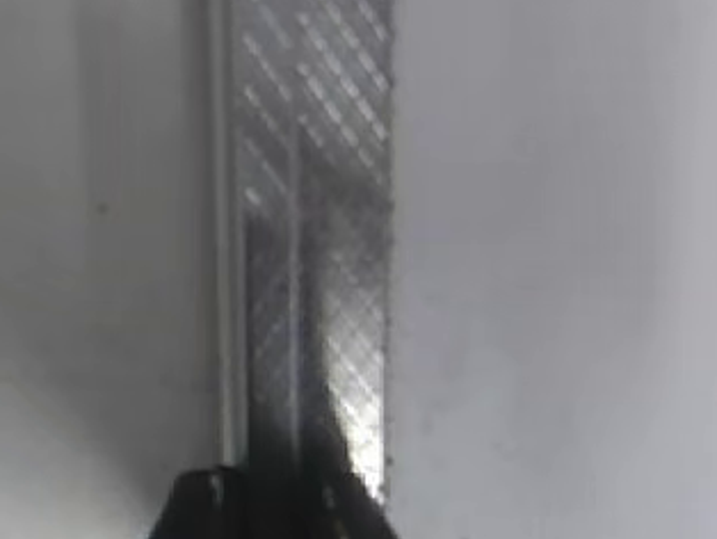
Given 84 mm, is point x=46, y=67 nearer the camera than that?
no

I'd like the distance from the camera to point x=51, y=99.
around 113 mm

What's the camera depth reading for point x=183, y=512?
around 104 mm

how far away is point x=400, y=298 from the camera in this shot
around 127 mm

Estimate the camera's range to point x=117, y=293.
around 119 mm

Point x=252, y=439 is how far from the camera?
around 121 mm

What's the distance from my viewpoint to point x=113, y=177?
around 116 mm

How far apart are point x=46, y=67 and point x=117, y=293 in real space, point to point?
around 25 mm

